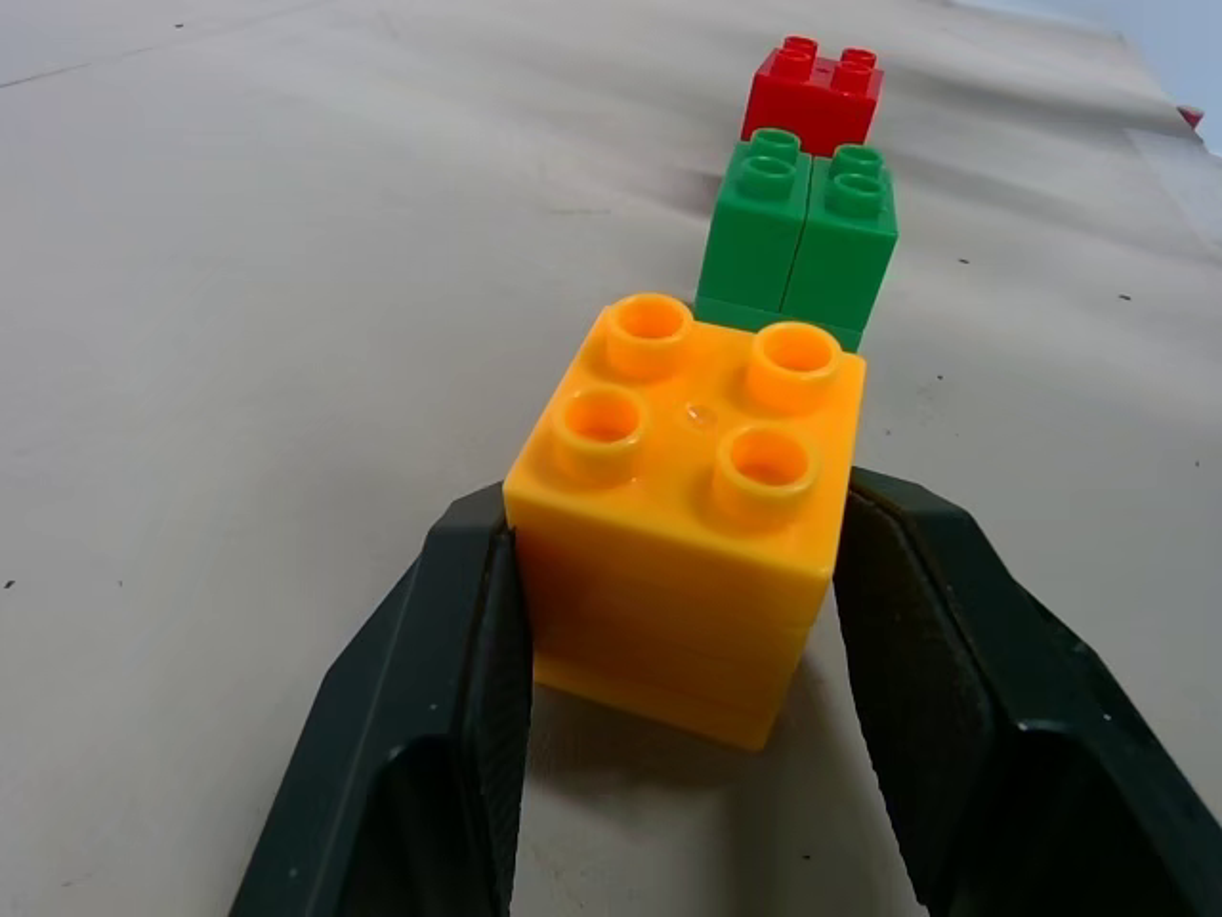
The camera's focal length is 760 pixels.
Q: If the only one of the yellow-orange cube seen at (676, 486) and the green cube seen at (760, 199) left unmoved is the one nearest the lens, is the green cube seen at (760, 199) left unmoved?
A: no
Q: If the only one of the green cube seen at (760, 199) and the yellow-orange cube seen at (676, 486) left unmoved is the one nearest the lens, is the yellow-orange cube seen at (676, 486) left unmoved?
A: yes
